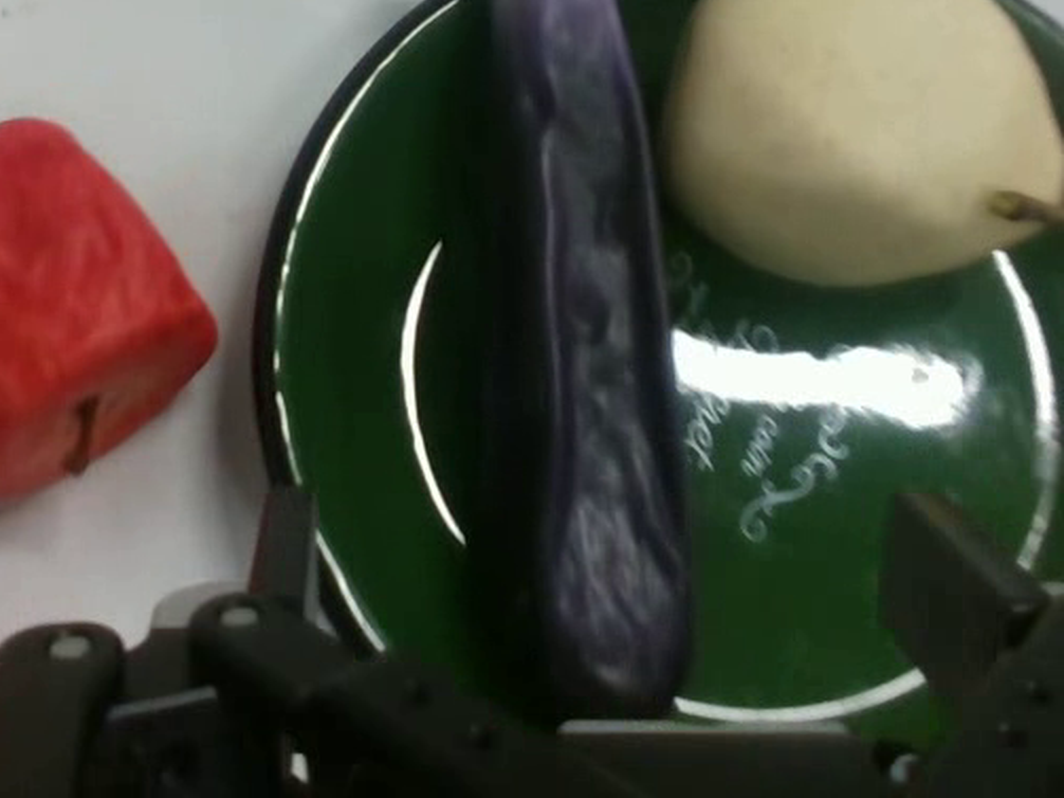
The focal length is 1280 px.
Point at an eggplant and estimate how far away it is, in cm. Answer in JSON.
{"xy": [582, 538], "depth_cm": 25.1}
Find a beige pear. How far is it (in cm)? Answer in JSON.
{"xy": [859, 104], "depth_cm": 26.7}
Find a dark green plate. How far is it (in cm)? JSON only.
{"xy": [832, 401], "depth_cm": 30.3}
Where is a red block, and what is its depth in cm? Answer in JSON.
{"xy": [32, 320], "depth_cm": 24.6}
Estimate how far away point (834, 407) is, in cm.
30.2
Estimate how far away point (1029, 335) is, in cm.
30.9
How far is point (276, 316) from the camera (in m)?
0.276
